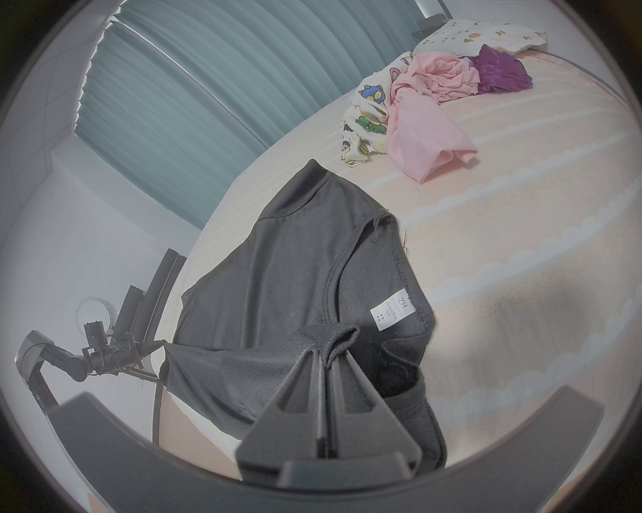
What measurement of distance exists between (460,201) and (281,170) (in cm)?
49.6

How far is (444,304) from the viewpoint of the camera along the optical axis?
101 mm

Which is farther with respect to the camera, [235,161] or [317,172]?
[235,161]

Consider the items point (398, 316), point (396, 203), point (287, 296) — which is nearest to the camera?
point (398, 316)

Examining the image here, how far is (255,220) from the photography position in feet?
1.29

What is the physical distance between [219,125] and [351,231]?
179.2 cm

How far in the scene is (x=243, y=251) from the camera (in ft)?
1.03

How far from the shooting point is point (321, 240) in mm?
202

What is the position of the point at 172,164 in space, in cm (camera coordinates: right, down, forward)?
(-167.9, -104.2, 142.2)

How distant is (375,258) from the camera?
151 millimetres

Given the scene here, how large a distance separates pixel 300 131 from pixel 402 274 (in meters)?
0.92

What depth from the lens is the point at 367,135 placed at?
217 millimetres

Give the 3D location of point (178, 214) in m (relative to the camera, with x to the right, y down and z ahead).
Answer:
(-2.122, -0.623, 2.077)

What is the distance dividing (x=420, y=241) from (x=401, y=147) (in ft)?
0.41

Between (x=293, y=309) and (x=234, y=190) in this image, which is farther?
(x=234, y=190)

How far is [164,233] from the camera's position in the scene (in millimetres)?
1827

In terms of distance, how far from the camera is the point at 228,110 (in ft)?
3.54

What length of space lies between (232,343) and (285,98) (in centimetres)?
159.7

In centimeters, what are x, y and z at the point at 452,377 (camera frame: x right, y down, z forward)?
(7.9, 7.3, 7.5)

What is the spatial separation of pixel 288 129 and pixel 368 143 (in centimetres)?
141.7

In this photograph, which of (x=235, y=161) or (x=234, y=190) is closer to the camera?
(x=234, y=190)

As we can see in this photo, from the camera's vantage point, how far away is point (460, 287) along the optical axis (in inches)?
3.92

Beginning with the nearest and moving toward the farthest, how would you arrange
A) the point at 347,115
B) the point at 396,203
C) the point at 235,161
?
the point at 396,203
the point at 347,115
the point at 235,161
